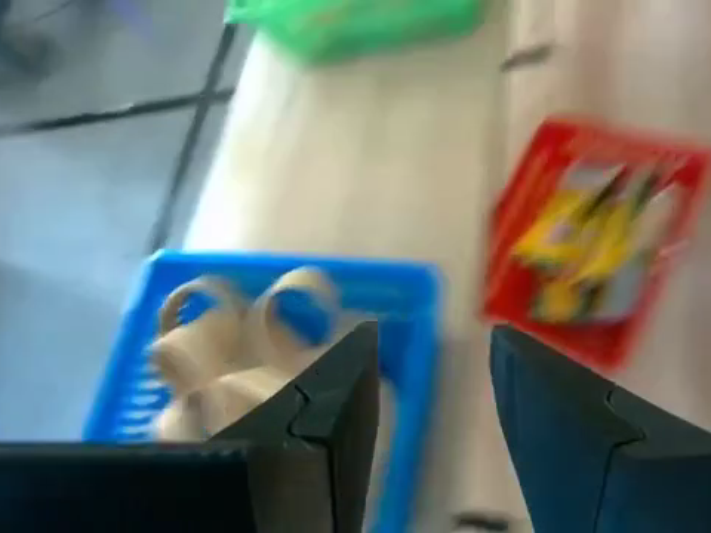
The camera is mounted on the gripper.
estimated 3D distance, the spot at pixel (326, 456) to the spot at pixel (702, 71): 17.0 inches.
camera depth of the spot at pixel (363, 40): 20.3 inches.
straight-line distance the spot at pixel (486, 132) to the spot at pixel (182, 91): 77.8 inches.
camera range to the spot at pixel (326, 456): 2.2 inches.
